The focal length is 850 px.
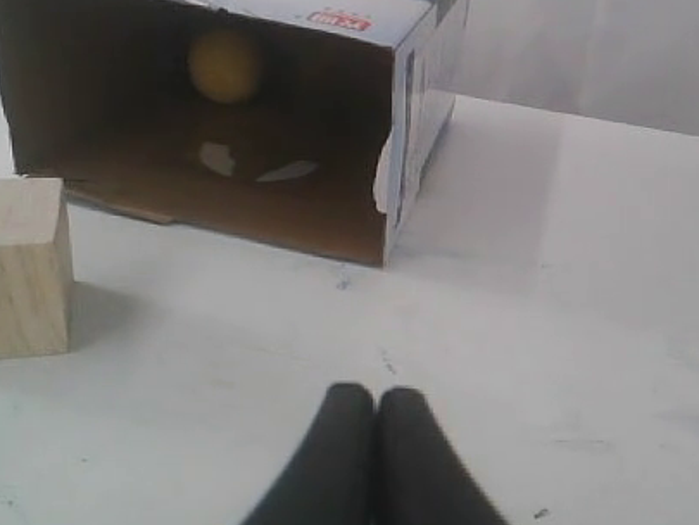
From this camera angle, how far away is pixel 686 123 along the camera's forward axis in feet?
2.52

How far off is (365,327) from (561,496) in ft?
0.43

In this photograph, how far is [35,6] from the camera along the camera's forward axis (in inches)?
19.72

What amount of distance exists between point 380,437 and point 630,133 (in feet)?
2.06

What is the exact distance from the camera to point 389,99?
44.9cm

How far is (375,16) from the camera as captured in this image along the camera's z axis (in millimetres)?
451

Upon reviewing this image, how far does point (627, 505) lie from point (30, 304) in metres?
0.27

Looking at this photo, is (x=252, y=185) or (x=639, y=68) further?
(x=639, y=68)

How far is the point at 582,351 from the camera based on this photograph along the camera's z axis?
435mm

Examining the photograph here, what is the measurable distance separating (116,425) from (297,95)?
1.188 ft

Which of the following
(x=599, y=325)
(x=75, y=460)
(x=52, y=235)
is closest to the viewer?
(x=75, y=460)

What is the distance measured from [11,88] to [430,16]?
0.814ft

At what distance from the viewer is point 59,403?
382 millimetres

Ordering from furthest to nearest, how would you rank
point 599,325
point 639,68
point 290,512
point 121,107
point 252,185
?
1. point 639,68
2. point 121,107
3. point 252,185
4. point 599,325
5. point 290,512

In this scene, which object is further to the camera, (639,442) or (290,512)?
(639,442)

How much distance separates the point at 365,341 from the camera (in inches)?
16.94

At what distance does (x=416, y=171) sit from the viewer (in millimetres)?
539

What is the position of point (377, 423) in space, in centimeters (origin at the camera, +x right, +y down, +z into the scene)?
(0.3, 2.0, 10.4)

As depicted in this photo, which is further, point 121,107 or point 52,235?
point 121,107

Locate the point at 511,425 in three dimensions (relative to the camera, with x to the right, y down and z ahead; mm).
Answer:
(73, 74, 387)

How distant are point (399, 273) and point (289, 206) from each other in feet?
0.30

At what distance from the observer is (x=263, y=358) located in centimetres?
41.4

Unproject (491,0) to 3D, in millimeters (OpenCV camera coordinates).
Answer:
(129, -238, 762)
